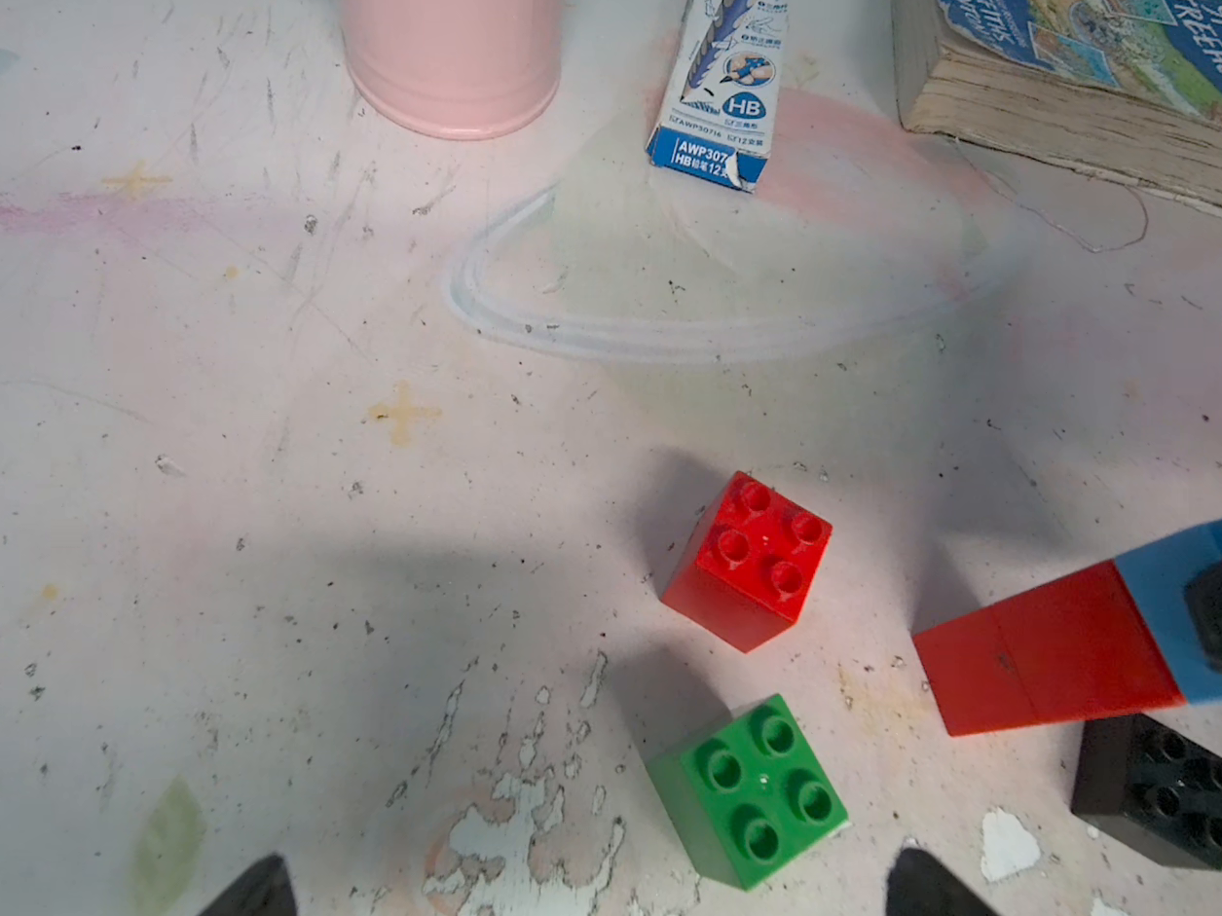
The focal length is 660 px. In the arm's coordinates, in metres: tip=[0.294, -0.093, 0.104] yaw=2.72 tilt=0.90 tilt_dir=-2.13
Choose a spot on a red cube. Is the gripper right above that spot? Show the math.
Red cube: pixel (758, 543)
Where the gripper would land: (532, 833)
Offset right in the picture ≈ 0.058 m
Offset up in the picture ≈ 0.070 m
Picture right, in the arm's axes = (cos(yaw), sin(yaw)) = (cos(2.72), sin(2.72)) = (-0.912, 0.409)
Picture up, in the arm's axes = (-sin(yaw), cos(yaw)) = (-0.409, -0.912)
Move = offset right * picture right + offset up * picture up = 0.058 * (-0.912, 0.409) + 0.070 * (-0.409, -0.912) = (-0.082, -0.040) m
New position = tip + move = (0.294, -0.093) + (-0.082, -0.040) = (0.212, -0.133) m
Length of the move = sqrt((-0.082)^2 + (-0.040)^2) = 0.091 m
Lined up (within 0.02 m)? 0.091 >= 0.02, so no
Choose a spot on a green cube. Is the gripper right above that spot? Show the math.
Green cube: pixel (744, 787)
Where the gripper would land: (532, 833)
Offset right in the picture ≈ 0.047 m
Offset up in the picture ≈ 0.010 m
Picture right, in the arm's axes = (cos(yaw), sin(yaw)) = (cos(2.72), sin(2.72)) = (-0.912, 0.409)
Picture up, in the arm's axes = (-sin(yaw), cos(yaw)) = (-0.409, -0.912)
Move = offset right * picture right + offset up * picture up = 0.047 * (-0.912, 0.409) + 0.010 * (-0.409, -0.912) = (-0.047, 0.010) m
New position = tip + move = (0.294, -0.093) + (-0.047, 0.010) = (0.247, -0.083) m
Length of the move = sqrt((-0.047)^2 + 0.010^2) = 0.048 m
Lined up (within 0.02 m)? 0.048 >= 0.02, so no
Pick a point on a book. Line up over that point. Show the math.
Book: pixel (1069, 61)
Where the gripper would land: (532, 833)
Offset right in the picture ≈ 0.228 m
Offset up in the picture ≈ 0.292 m
Picture right, in the arm's axes = (cos(yaw), sin(yaw)) = (cos(2.72), sin(2.72)) = (-0.912, 0.409)
Picture up, in the arm's axes = (-sin(yaw), cos(yaw)) = (-0.409, -0.912)
Move = offset right * picture right + offset up * picture up = 0.228 * (-0.912, 0.409) + 0.292 * (-0.409, -0.912) = (-0.327, -0.173) m
New position = tip + move = (0.294, -0.093) + (-0.327, -0.173) = (-0.033, -0.266) m
Length of the move = sqrt((-0.327)^2 + (-0.173)^2) = 0.370 m
Lined up already (within 0.02 m)? 0.370 >= 0.02, so no
